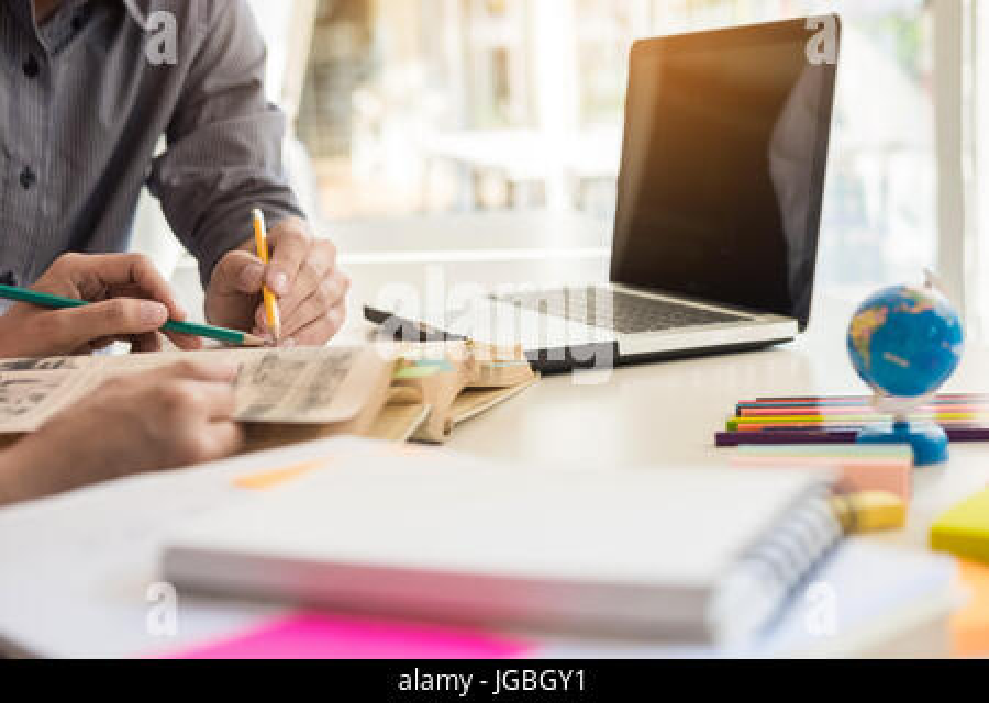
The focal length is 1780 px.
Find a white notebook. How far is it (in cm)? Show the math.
Position in the image: (519, 545)
Endpoints: (170, 539), (829, 545)
Size in pixels = sqrt((829 - 170)^2 + (545 - 539)^2) = 659 px
Real size ≈ 22.9 cm
Depth = focal length * real size / size in pixels = 1780 * 22.9 / 659 = 61.9 cm
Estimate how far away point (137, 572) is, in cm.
65.0
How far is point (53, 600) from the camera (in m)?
0.63
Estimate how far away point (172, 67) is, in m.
1.34
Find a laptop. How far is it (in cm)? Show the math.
Position in the image: (686, 211)
Endpoints: (541, 370), (836, 18)
Size in pixels = sqrt((836 - 541)^2 + (370 - 18)^2) = 459 px
Real size ≈ 28.7 cm
Depth = focal length * real size / size in pixels = 1780 * 28.7 / 459 = 111.3 cm
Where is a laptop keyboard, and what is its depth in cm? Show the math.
Position in the image: (618, 310)
Endpoints: (495, 297), (743, 319)
Size in pixels = sqrt((743 - 495)^2 + (319 - 297)^2) = 249 px
Real size ≈ 15.6 cm
Depth = focal length * real size / size in pixels = 1780 * 15.6 / 249 = 111.5 cm
